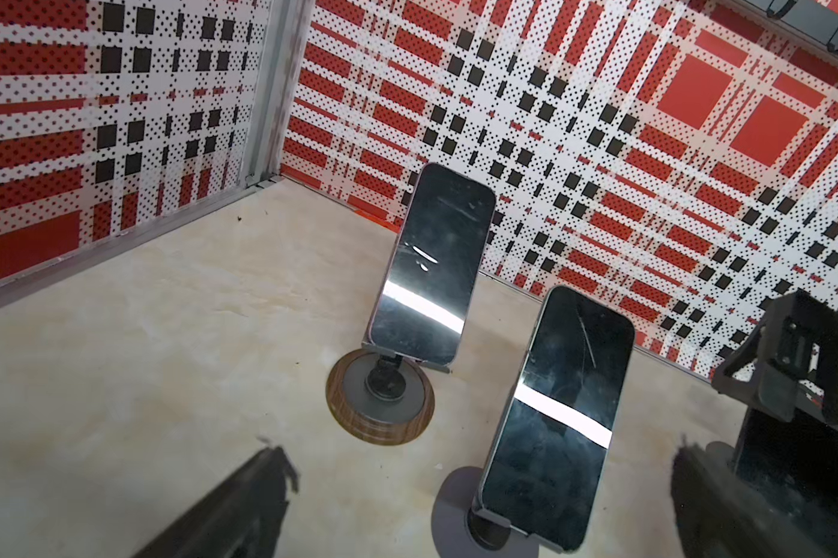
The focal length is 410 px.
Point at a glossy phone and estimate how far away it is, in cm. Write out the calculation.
Location: (536, 493)
Opposite edges: (510, 400), (611, 435)
Span in the image = √((611 - 510)² + (435 - 400)²) = 107 px
True span ≈ 7.1 cm
Distance from the camera = focal length · true span / span in the image = 410 · 7.1 / 107 = 27.2 cm
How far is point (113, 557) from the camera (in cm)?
20.4
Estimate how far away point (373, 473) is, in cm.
29.5
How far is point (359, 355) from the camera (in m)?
0.369
